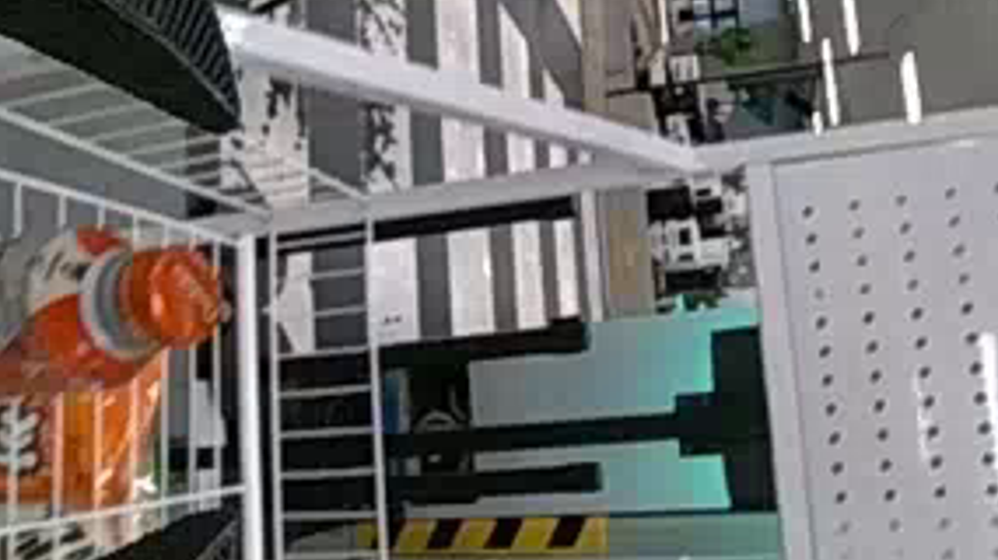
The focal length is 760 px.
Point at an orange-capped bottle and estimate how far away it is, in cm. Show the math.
Location: (47, 316)
Edges: (54, 239), (70, 388)
Size in the image = sqrt((70 - 54)^2 + (388 - 239)^2) = 150 px
Physical size: about 5.6 cm
Distance from the camera = focal length * physical size / size in the image = 760 * 5.6 / 150 = 28.4 cm
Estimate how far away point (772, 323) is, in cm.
42.9
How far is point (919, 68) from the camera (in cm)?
554.2
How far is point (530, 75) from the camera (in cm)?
522.6
